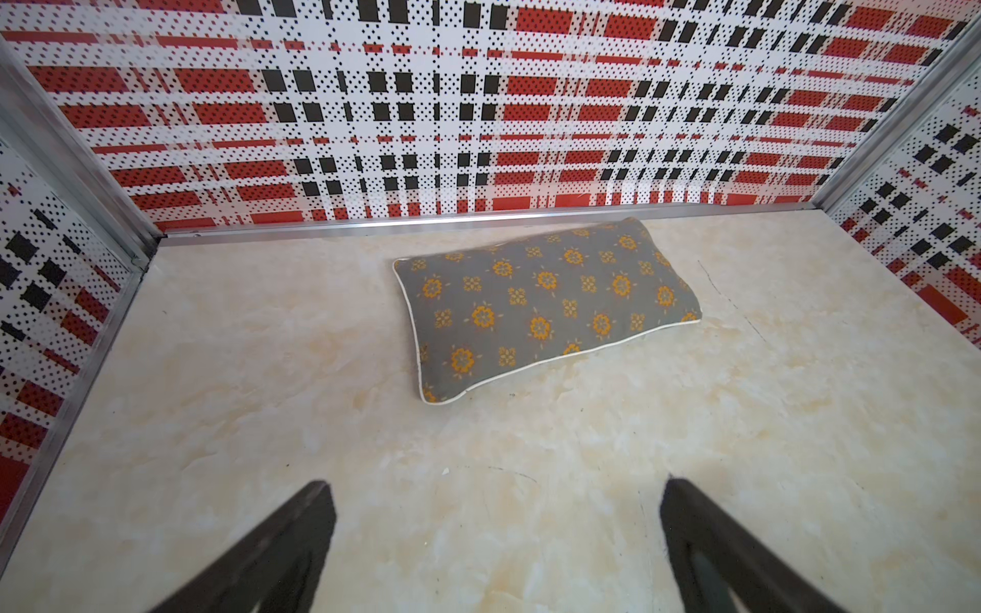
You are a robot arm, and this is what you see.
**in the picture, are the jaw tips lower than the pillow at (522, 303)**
yep

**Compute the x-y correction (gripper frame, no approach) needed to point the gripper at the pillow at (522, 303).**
3.0 centimeters to the right, then 8.2 centimeters down

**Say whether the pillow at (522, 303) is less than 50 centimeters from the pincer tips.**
yep

